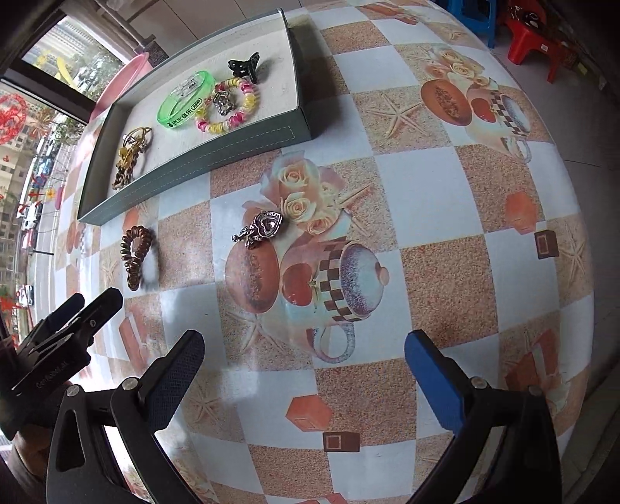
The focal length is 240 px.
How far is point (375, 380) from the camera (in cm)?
13.2
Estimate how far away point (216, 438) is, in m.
0.155
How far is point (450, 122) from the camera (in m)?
0.132
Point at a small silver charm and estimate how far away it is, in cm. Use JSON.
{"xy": [266, 225], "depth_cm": 15.5}
